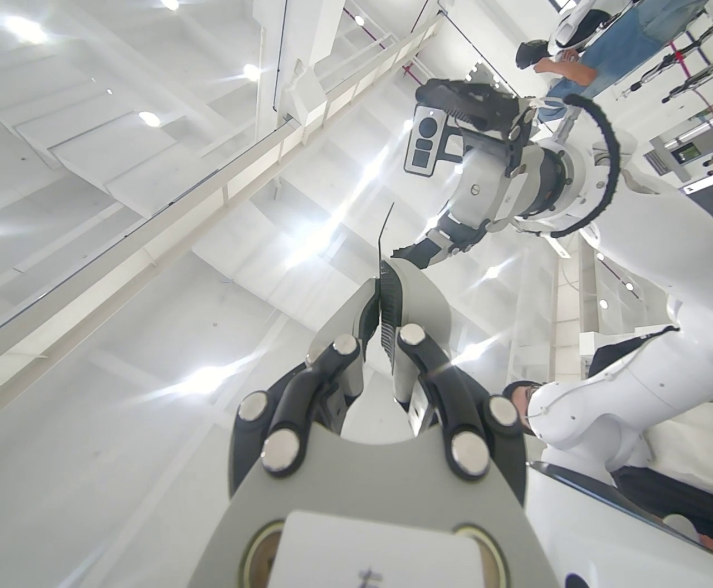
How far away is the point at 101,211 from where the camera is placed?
11.494ft

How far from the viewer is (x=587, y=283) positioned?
5747mm

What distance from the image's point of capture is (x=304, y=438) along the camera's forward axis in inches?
2.38

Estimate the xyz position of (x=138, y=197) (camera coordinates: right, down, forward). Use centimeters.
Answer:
(-330.8, -106.5, 343.5)

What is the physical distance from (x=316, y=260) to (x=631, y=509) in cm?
536.6

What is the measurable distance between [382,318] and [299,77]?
5401mm

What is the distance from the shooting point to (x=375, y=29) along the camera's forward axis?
6.31 m

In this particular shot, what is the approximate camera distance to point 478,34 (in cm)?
597.1

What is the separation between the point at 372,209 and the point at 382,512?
227.26 inches

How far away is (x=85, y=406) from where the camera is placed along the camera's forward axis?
10.417 feet

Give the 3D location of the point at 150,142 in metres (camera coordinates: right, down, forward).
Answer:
(-3.349, -1.949, 3.647)

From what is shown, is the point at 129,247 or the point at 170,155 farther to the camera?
the point at 170,155

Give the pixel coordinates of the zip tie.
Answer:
(380,249)

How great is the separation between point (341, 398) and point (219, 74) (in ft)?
20.40

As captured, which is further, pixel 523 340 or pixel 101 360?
pixel 523 340

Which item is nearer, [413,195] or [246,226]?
[246,226]

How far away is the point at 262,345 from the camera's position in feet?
15.04

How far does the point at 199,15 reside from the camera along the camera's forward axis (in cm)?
417.9
